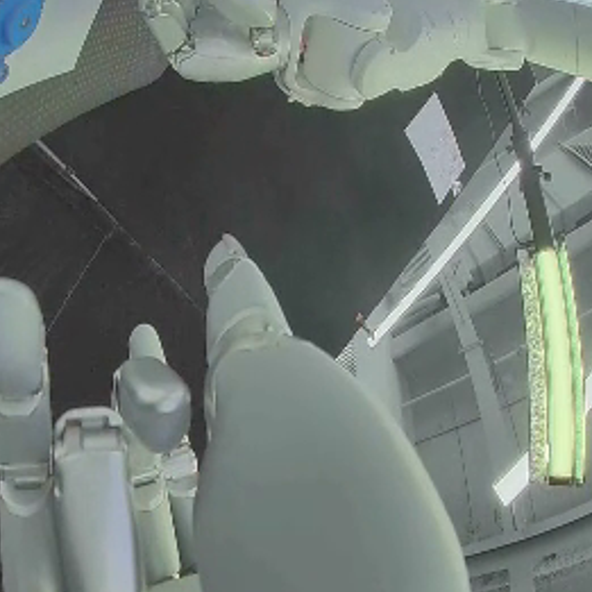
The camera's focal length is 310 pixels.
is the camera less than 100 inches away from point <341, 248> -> yep
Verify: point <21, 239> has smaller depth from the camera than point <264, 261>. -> yep
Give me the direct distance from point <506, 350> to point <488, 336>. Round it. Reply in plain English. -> Approximately 10 inches.
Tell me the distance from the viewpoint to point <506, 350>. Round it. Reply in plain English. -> About 104 inches from the camera.
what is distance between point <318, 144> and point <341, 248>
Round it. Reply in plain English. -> I get 13 inches.
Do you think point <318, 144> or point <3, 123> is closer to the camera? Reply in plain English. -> I'd say point <3, 123>.
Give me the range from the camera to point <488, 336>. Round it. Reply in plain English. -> Around 113 inches.
